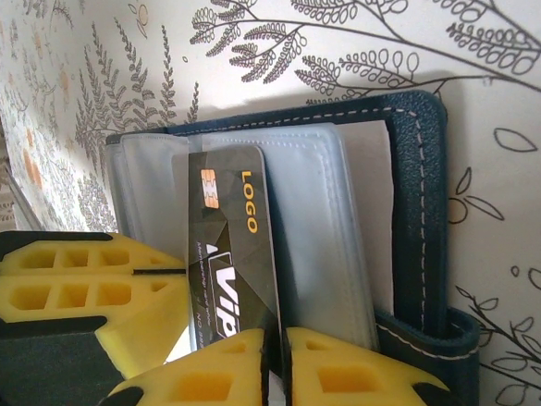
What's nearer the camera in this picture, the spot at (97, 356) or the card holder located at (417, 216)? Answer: The card holder located at (417, 216) sits closer.
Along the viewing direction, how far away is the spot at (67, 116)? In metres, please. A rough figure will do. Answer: It's about 0.24m away.
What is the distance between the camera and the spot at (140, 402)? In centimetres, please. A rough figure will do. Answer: 6cm from the camera.
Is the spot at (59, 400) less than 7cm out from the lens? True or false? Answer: false
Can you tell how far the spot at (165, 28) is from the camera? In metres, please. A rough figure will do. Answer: Around 0.13m.
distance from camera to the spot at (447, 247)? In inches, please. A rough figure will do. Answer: Approximately 3in.
